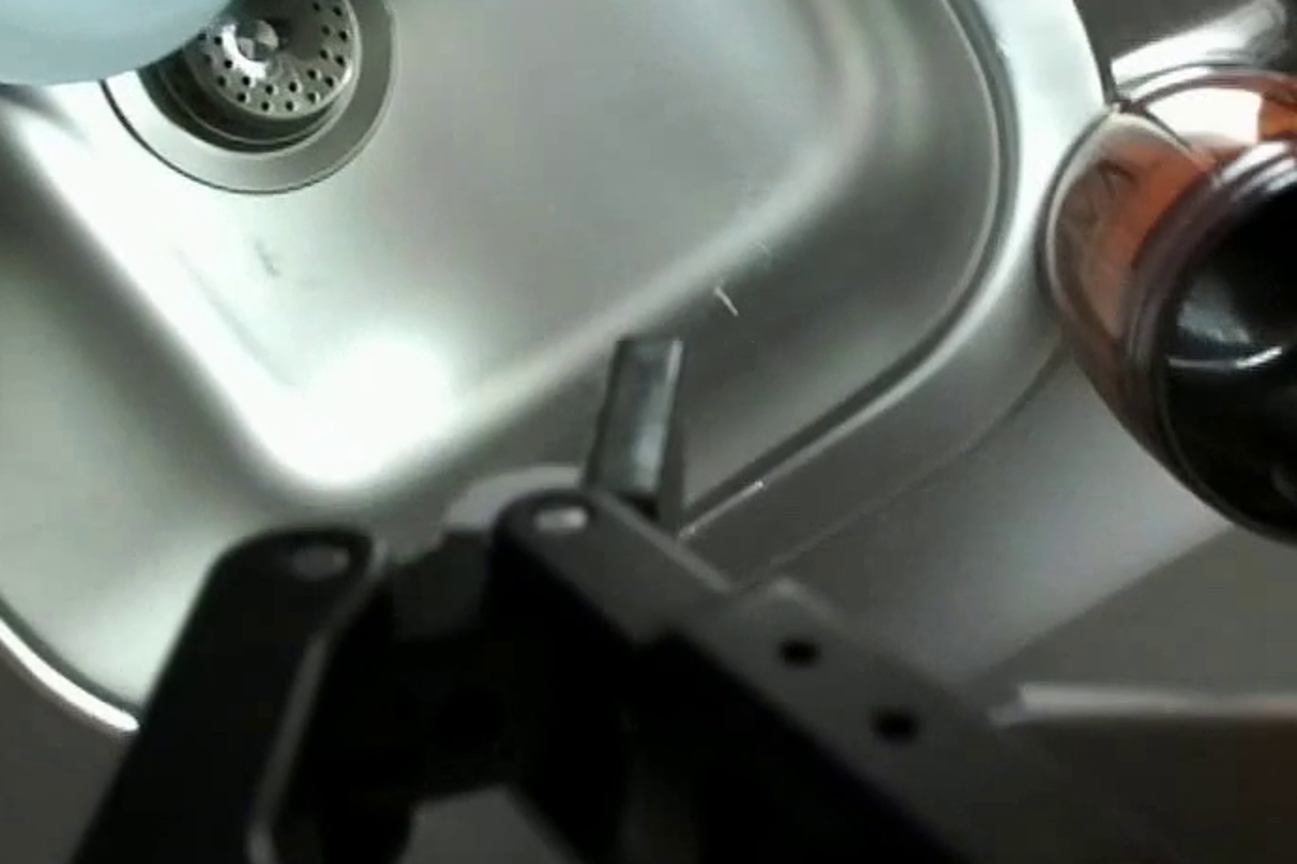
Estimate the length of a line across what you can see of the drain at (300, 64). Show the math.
True span: about 10.5 cm
Opposite edges: (172, 165), (383, 0)
Span in the image = sqrt((383 - 172)^2 + (165 - 0)^2) = 268 px
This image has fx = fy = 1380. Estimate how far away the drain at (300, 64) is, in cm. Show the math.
Distance = focal length * true span / span in the image = 1380 * 10.5 / 268 = 54.1 cm
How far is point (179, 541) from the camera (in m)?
0.50
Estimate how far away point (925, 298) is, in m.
0.42
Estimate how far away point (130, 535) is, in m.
0.48
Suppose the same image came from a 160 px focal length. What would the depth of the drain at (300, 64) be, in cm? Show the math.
Distance = focal length * true span / span in the image = 160 * 10.5 / 268 = 6.3 cm
